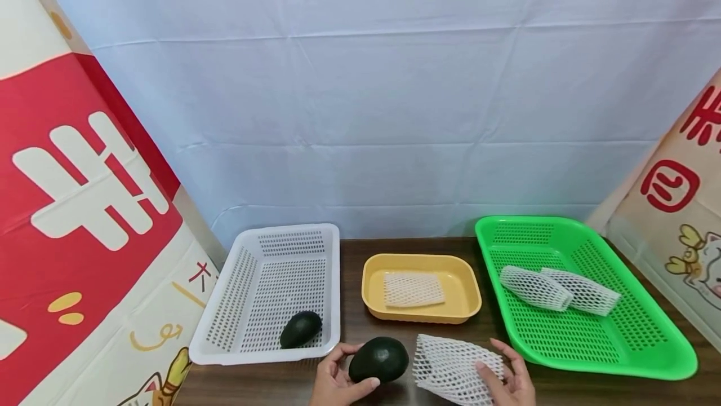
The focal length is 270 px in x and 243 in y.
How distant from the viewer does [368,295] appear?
637 millimetres

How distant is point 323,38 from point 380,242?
54.7 centimetres

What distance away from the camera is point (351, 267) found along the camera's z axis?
27.92 inches

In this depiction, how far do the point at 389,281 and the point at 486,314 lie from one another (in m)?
0.221

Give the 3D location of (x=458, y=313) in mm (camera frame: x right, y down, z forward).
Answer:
(230, 269, 591)

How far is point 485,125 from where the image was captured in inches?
20.35

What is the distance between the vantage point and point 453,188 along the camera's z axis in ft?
2.122

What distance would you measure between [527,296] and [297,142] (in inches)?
23.68

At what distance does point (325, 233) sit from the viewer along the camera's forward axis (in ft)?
2.380

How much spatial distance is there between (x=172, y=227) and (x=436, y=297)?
1.901 feet

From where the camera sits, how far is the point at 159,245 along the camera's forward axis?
49.7 cm

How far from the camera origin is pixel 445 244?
75.0 centimetres

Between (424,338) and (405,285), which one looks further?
(405,285)

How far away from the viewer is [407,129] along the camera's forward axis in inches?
20.76

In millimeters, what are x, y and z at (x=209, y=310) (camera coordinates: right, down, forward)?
(-290, 243, 543)

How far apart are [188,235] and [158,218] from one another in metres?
0.103

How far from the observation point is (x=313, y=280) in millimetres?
702

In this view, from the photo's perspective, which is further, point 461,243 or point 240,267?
point 461,243

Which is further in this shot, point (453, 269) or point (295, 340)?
point (453, 269)

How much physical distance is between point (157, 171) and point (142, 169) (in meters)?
0.037

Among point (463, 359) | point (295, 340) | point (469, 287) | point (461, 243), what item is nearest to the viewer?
point (463, 359)

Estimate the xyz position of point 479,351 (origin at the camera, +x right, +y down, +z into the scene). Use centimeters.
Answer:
(20.4, 26.8, 43.6)

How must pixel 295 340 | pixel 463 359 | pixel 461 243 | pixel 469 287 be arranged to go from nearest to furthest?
pixel 463 359 → pixel 295 340 → pixel 469 287 → pixel 461 243
